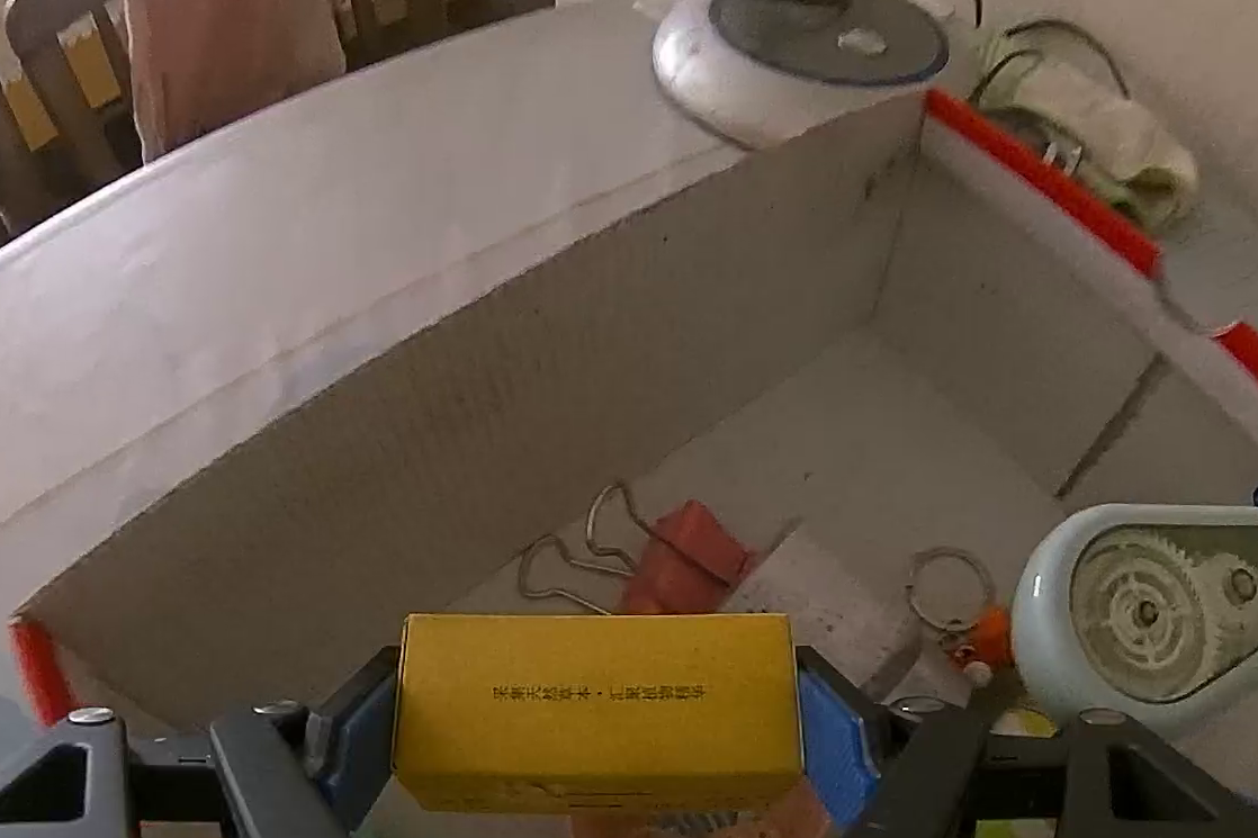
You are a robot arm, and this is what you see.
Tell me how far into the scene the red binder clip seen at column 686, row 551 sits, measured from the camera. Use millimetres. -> Estimated at 232 millimetres.
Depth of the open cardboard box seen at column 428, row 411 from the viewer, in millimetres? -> Maybe 186 millimetres.
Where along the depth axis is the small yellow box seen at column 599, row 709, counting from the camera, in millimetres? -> It's roughly 123 millimetres from the lens.
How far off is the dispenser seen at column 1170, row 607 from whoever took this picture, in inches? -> That's 5.2 inches.
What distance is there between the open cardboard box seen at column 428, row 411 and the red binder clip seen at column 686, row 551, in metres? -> My estimate is 0.085 metres.
